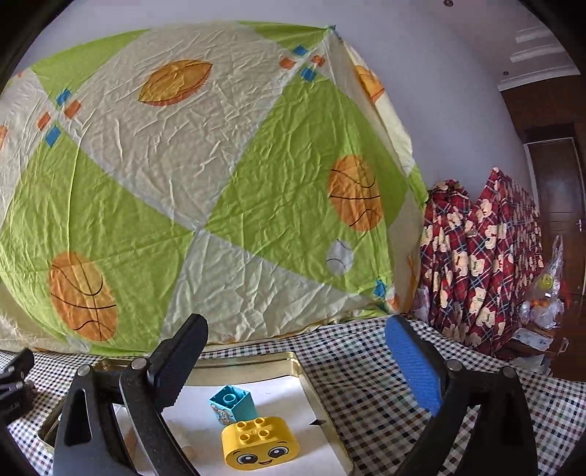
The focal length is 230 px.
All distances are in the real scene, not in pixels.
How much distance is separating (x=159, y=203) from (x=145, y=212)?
0.028 meters

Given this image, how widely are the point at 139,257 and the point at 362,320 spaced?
0.433m

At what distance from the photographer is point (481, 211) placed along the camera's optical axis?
0.485 meters

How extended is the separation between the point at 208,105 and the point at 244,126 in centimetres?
8.1

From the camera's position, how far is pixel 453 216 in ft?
1.754

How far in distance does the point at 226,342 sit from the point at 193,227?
7.88 inches

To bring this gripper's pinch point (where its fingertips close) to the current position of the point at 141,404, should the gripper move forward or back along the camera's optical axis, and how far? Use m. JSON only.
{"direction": "back", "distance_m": 0.085}

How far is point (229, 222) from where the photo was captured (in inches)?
13.58

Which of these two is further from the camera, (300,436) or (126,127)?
(126,127)

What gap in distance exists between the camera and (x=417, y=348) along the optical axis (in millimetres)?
77

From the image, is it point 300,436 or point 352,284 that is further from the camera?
point 352,284

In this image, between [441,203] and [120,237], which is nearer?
[120,237]

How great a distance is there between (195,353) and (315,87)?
1.714 feet

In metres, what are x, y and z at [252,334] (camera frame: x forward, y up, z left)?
(0.367, -0.143, 0.074)

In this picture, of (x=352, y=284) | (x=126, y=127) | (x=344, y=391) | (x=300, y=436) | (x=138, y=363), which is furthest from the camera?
(x=352, y=284)

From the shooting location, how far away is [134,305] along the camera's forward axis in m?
0.284

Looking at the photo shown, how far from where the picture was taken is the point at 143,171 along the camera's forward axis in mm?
282

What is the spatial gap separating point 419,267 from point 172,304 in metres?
0.591

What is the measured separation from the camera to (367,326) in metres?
0.388

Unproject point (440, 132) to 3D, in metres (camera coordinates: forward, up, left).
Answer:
(0.570, 0.407, -0.492)

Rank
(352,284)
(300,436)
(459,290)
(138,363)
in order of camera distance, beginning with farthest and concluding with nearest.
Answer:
(459,290), (352,284), (300,436), (138,363)

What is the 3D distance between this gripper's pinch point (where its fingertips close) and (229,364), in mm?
184

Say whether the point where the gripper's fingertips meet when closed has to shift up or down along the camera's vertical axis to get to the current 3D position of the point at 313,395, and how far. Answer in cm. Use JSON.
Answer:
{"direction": "down", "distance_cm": 11.1}

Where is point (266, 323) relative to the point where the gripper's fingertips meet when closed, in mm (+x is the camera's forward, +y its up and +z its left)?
(245, -87, 51)

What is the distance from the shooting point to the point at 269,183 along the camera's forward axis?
369mm

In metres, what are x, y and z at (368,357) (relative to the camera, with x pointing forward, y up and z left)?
(0.304, -0.160, -0.111)

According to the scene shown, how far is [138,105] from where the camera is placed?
0.263m
